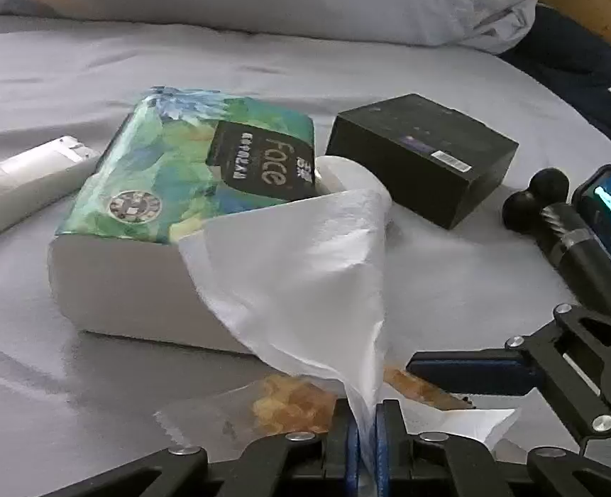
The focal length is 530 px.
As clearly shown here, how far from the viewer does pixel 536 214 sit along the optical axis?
344 mm

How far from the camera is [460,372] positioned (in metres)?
0.20

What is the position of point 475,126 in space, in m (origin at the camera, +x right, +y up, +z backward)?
(0.133, 0.099, -0.401)

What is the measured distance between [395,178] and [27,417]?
253 mm

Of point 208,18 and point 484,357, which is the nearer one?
point 484,357

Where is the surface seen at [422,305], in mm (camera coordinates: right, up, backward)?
(59, -29, -263)

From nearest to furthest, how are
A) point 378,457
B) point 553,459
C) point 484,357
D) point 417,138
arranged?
point 553,459, point 378,457, point 484,357, point 417,138

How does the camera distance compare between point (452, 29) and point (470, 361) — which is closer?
point (470, 361)

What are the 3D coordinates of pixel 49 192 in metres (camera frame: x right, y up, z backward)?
(-0.137, 0.032, -0.259)

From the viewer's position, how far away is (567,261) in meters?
0.31

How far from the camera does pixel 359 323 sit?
143mm

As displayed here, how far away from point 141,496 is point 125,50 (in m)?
0.50

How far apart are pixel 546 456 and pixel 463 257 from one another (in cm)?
23.3

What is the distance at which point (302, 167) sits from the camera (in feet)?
0.77

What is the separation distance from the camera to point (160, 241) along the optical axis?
0.17m

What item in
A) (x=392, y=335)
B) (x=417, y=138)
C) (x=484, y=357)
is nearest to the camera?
(x=484, y=357)

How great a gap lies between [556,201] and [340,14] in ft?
1.51

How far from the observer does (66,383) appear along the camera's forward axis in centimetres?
17.9

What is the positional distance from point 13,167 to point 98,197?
106 mm

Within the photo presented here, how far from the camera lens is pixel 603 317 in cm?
18.4

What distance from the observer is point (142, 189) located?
195 mm

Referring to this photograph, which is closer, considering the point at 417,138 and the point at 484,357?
the point at 484,357

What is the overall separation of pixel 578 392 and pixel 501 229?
21.3 centimetres
